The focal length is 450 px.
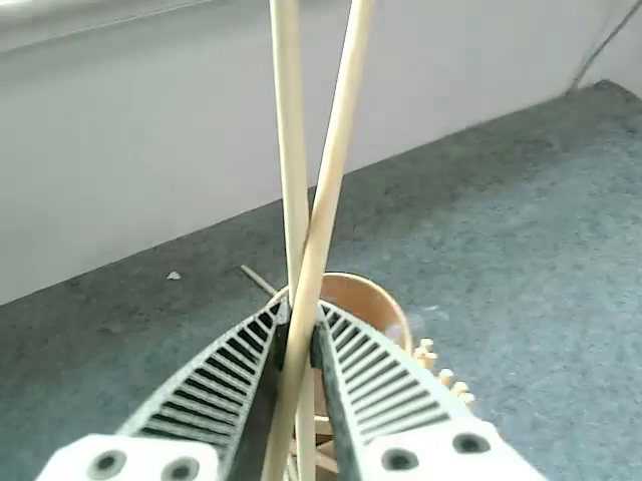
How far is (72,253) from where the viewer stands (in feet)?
1.440

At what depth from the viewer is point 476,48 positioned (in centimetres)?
50.0

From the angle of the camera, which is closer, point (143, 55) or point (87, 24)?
point (87, 24)

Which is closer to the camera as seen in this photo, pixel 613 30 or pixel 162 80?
pixel 162 80

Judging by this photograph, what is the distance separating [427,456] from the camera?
73mm

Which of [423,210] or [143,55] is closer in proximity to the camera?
[143,55]

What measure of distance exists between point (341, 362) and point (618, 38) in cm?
70.3

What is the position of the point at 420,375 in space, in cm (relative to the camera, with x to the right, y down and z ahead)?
(2.1, 2.8, 9.5)

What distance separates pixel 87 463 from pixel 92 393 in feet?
1.186

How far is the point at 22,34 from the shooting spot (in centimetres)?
28.1

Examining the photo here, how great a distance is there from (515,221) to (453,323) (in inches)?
5.95

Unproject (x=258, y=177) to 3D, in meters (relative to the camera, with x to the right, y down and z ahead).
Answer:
(-0.066, -0.067, 0.484)

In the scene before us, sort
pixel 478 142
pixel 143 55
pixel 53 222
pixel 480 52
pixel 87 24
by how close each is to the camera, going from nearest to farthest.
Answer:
pixel 87 24 → pixel 143 55 → pixel 53 222 → pixel 480 52 → pixel 478 142

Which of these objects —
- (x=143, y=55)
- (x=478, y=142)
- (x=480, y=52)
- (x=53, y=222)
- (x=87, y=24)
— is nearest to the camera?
(x=87, y=24)

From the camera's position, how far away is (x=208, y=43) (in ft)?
1.180

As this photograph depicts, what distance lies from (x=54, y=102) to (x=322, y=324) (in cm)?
31.7

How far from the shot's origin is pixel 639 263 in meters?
0.458

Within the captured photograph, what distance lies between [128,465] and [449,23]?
49.0 centimetres

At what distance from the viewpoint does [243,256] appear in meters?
0.473

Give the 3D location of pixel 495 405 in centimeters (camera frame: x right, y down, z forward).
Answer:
(14.3, 13.5, 37.3)

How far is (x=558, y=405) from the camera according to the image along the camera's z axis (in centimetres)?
37.2

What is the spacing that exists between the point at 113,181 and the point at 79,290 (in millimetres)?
122

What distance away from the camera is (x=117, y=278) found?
45.8cm
